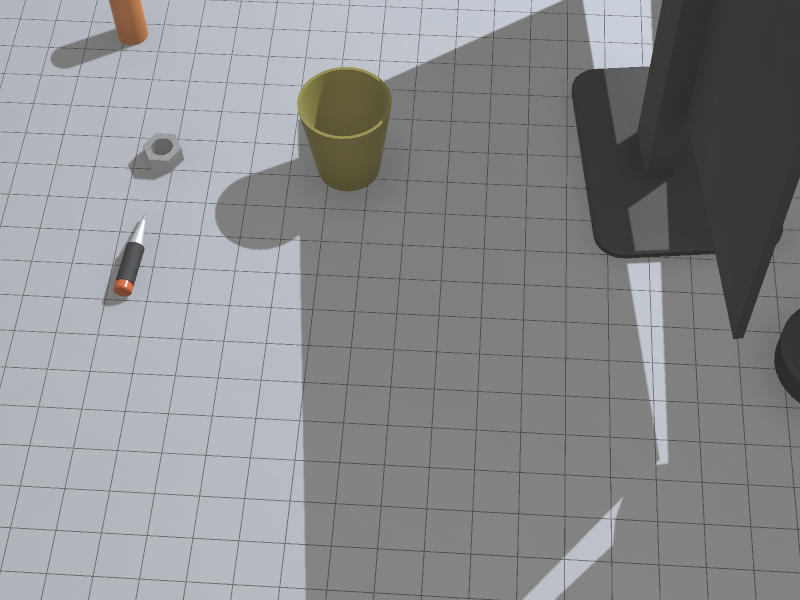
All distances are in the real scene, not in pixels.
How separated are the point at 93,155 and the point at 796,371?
667 mm

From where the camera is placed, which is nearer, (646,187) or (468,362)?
(468,362)

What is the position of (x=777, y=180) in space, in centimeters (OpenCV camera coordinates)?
(25.9, -8.2, 99.0)

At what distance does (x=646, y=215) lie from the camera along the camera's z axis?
1300mm

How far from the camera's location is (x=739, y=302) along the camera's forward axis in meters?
1.11

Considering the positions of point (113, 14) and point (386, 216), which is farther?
point (113, 14)

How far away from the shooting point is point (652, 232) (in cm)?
128.9

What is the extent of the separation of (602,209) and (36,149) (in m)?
0.53

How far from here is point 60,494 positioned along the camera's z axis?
116.7 centimetres

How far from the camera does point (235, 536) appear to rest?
1.15m

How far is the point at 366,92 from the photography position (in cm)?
130.7

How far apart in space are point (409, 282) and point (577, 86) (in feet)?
0.89

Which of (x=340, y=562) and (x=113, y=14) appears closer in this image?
(x=340, y=562)

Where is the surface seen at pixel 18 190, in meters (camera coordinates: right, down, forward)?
(-0.353, -0.101, 1.338)

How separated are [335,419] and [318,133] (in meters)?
0.25

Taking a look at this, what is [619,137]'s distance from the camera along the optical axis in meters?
1.35

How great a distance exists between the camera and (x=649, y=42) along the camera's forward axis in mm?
1428
